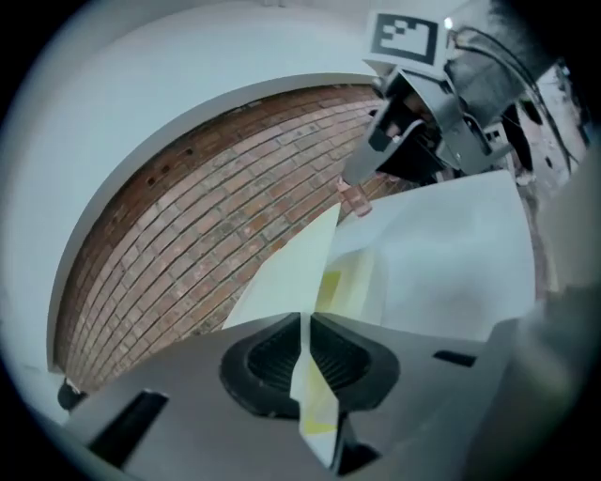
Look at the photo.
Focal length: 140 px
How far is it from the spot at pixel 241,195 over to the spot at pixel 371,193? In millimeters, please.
About 636 millimeters.
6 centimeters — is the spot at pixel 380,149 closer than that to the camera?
No.
